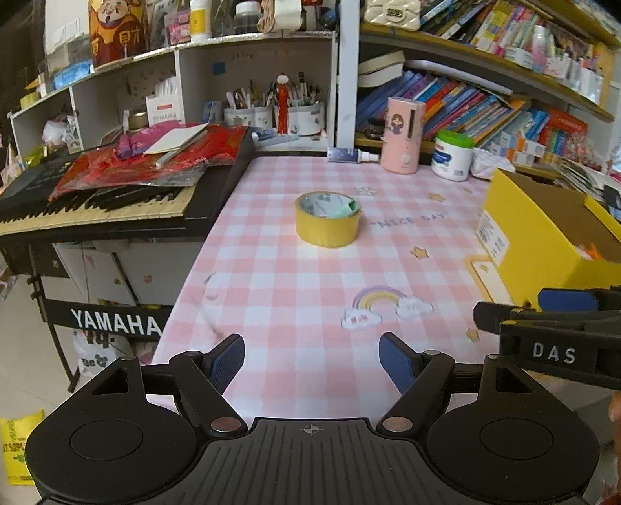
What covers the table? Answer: A pink and white checked tablecloth
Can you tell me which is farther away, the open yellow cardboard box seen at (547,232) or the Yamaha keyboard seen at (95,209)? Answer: The Yamaha keyboard.
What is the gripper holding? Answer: The gripper isn't holding anything; its jaws are open and empty.
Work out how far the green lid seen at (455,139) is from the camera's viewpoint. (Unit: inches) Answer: 21.7 inches.
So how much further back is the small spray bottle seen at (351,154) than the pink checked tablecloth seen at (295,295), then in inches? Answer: 12.3 inches.
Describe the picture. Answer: A black gripper reaches over a table in a cluttered room, with a roll of tape and an open box on the table, a musical instrument to the left and shelves of books behind.
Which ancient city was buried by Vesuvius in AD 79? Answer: Pompeii
